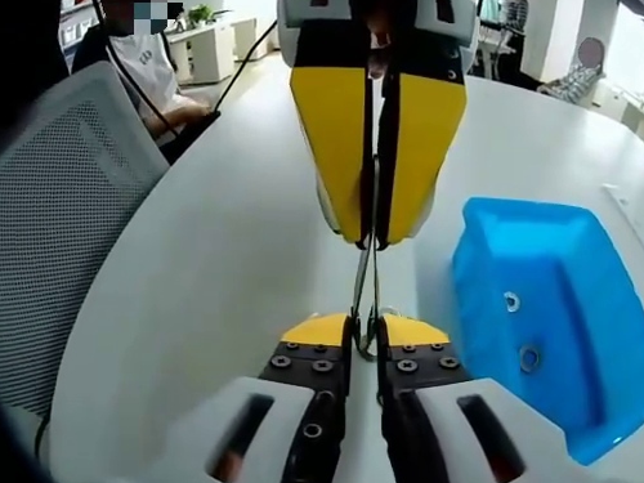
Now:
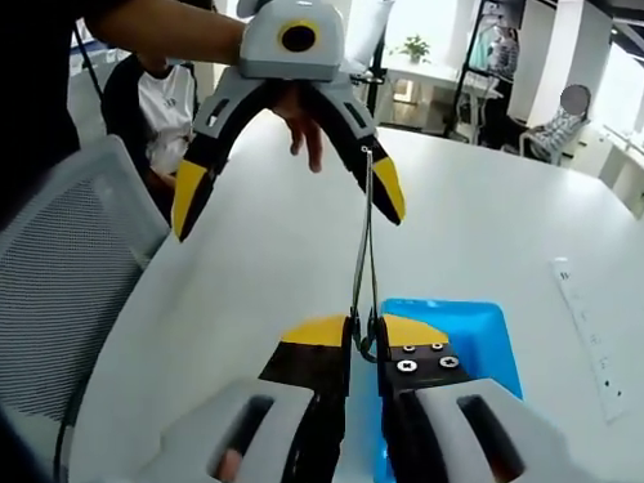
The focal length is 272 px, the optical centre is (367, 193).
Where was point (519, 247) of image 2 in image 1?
[574, 171]
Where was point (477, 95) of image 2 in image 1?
[489, 51]
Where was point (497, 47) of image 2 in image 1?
[506, 3]
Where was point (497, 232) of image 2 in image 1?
[549, 155]
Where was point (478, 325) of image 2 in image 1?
[571, 237]
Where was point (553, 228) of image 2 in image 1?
[598, 158]
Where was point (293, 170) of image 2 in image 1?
hidden
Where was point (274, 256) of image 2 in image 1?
[300, 178]
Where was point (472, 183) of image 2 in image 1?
[509, 112]
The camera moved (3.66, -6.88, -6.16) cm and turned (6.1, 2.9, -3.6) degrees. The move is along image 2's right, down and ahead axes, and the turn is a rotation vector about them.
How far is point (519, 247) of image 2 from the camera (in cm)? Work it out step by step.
In image 1: (574, 171)
Lens distortion: too large to triangulate
Depth by eye ~ 38.9 cm
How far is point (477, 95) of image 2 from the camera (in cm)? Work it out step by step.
In image 1: (489, 51)
Lens distortion: too large to triangulate
Depth by eye ~ 197.5 cm
